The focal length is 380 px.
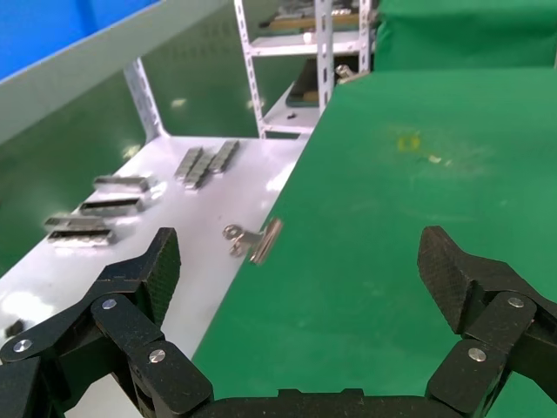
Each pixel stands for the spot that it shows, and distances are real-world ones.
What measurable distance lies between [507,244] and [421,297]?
0.405 ft

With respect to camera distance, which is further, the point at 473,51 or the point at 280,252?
the point at 473,51

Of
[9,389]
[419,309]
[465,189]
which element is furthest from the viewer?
[465,189]

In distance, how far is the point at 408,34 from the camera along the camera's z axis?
1.181m

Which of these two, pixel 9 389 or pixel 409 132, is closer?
pixel 9 389

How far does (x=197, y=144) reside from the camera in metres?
0.862

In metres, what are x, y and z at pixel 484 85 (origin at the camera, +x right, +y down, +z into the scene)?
(0.378, -0.227, 0.702)

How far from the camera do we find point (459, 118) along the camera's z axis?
0.622 metres

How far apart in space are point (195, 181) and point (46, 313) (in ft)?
1.091

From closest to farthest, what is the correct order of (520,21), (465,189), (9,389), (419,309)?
1. (9,389)
2. (419,309)
3. (465,189)
4. (520,21)

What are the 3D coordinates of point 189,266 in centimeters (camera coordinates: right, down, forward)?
(-13.7, 8.7, 57.7)

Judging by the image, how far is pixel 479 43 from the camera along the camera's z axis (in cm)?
112.4

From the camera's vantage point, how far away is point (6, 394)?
3.02 inches

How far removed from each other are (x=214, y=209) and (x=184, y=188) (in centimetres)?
9.9

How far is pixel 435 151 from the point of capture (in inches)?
22.16

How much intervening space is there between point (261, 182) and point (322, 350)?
0.428 m

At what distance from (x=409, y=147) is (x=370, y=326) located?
0.322 m

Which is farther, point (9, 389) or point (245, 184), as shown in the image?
point (245, 184)

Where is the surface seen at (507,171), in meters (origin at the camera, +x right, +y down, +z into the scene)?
(0.303, -0.049, 0.504)

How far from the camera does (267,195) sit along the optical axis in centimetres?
69.2

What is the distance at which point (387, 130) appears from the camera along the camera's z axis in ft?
2.046

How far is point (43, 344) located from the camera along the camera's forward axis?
0.299 ft

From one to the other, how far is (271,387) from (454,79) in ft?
2.215
